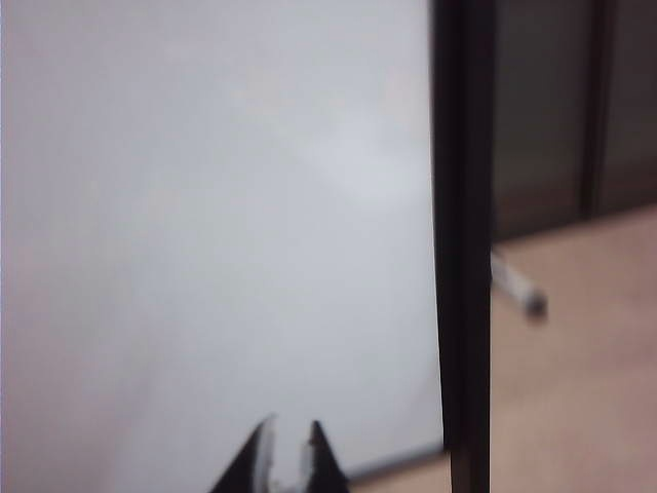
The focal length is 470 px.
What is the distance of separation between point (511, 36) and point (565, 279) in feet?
3.267

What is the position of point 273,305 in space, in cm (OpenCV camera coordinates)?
(-4.3, 4.3, 32.8)

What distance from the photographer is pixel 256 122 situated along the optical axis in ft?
0.935

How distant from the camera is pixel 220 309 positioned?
12.60 inches

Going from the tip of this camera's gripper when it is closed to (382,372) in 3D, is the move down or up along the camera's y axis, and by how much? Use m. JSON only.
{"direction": "down", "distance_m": 0.064}

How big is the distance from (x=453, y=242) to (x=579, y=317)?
162.7 cm

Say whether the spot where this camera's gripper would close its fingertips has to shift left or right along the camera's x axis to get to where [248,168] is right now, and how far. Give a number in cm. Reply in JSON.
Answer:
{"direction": "left", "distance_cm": 4.5}

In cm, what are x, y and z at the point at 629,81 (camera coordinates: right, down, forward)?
(123.8, -68.4, 196.0)

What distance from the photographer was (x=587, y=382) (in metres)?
1.452

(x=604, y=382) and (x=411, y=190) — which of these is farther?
(x=604, y=382)

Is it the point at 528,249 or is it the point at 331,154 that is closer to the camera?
the point at 331,154

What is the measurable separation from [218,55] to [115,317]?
0.177 meters

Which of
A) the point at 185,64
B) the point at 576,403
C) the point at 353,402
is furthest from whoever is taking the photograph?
the point at 576,403

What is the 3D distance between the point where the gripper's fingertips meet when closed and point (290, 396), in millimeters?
275

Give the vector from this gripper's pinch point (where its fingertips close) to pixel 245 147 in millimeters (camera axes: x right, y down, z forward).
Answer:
(-46, -97, 192)

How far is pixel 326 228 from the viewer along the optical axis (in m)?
0.319

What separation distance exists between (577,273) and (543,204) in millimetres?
343

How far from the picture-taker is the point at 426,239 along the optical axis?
1.116 ft

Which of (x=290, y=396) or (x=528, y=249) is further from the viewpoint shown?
(x=528, y=249)

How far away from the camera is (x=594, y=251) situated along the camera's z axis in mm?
2142

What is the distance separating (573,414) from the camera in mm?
1347

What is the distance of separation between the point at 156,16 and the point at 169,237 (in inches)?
4.97

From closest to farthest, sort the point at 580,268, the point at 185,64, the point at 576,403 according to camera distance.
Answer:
the point at 185,64 < the point at 576,403 < the point at 580,268

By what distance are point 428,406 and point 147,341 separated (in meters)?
0.231

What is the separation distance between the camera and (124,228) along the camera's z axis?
287 mm

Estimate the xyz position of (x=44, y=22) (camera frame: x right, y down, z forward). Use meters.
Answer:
(-0.152, -0.117, 0.244)

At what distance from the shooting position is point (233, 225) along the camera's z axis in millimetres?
303
